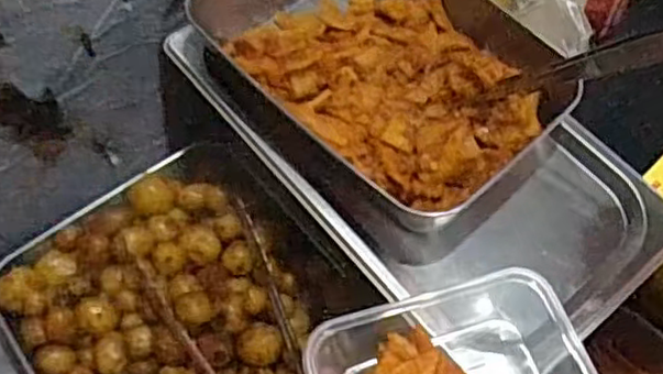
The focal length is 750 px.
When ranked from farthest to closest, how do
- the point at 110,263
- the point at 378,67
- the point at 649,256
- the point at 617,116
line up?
1. the point at 617,116
2. the point at 110,263
3. the point at 378,67
4. the point at 649,256

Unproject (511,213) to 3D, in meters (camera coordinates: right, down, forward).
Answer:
(0.110, 0.017, 0.451)

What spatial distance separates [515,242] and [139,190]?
26.6 cm

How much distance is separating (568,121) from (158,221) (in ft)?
0.96

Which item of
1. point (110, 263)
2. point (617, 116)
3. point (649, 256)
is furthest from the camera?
point (617, 116)

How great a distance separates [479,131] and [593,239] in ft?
0.31

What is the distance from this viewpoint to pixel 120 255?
524mm

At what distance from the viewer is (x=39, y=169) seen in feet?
1.72

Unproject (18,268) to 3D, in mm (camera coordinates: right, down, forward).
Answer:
(-210, 54, 536)

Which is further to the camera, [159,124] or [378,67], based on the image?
[159,124]

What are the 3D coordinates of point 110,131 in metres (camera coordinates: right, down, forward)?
(-0.153, -0.039, 0.541)

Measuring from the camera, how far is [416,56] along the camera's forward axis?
47.6 centimetres

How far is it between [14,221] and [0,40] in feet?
0.51

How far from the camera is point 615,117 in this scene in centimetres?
64.5

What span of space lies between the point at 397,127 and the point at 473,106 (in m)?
0.05

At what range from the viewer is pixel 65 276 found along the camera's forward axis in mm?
540

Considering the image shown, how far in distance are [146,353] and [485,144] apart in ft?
0.83

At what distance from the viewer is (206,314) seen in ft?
1.66

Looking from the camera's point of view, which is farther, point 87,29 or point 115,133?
point 115,133

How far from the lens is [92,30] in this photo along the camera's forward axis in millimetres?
468

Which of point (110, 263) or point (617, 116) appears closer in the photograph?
point (110, 263)

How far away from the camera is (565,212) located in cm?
44.8

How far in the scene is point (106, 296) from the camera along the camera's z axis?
0.52 meters
